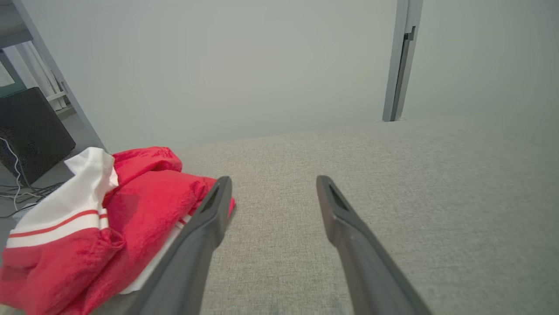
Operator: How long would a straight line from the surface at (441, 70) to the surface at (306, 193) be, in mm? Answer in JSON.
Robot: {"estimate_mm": 660}
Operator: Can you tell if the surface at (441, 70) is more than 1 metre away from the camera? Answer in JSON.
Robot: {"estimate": false}
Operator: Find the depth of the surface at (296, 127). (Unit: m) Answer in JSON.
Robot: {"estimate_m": 0.718}
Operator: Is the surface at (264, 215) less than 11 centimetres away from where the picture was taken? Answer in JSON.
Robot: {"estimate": false}
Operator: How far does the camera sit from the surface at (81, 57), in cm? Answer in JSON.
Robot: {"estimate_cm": 58.7}
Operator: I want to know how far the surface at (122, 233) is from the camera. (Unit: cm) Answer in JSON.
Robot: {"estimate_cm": 17.7}
